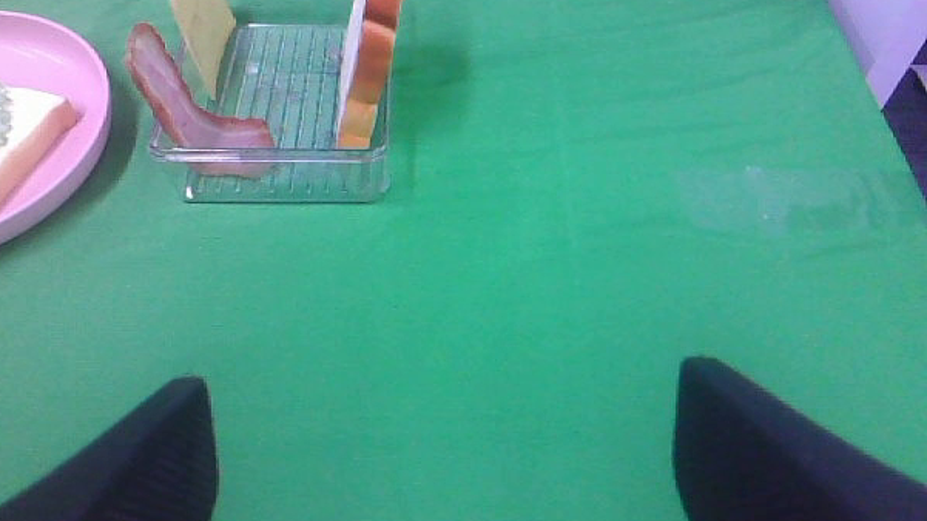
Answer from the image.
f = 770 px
Q1. In a horizontally flipped copy of this photo, which side would the cheese slice at (43, 116) be on compared with the bacon strip at (188, 124), right or left?
A1. right

Q2. If the camera pans steadily, which direction, left or right, keeps the cheese slice at (43, 116) in view the longest?
A2. left

Q3. If this photo were rotated 360 degrees, which side would the bacon strip at (188, 124) be on, right or left?
A3. left

